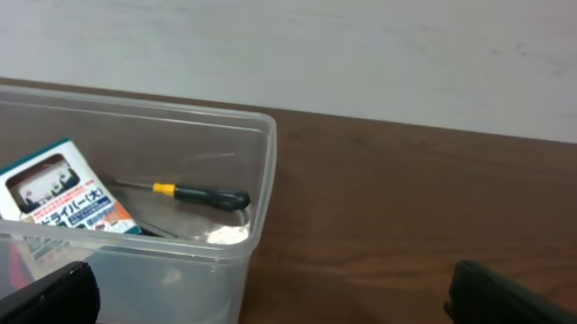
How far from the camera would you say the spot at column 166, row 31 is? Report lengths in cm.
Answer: 54.3 centimeters
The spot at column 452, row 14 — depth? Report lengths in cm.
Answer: 52.9 centimeters
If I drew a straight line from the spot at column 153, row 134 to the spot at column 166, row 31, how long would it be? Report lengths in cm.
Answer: 24.5 centimeters
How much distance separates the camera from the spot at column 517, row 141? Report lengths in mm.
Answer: 608 millimeters
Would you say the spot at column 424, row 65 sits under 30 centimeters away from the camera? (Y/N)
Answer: N
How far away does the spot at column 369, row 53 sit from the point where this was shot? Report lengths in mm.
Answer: 560 millimeters
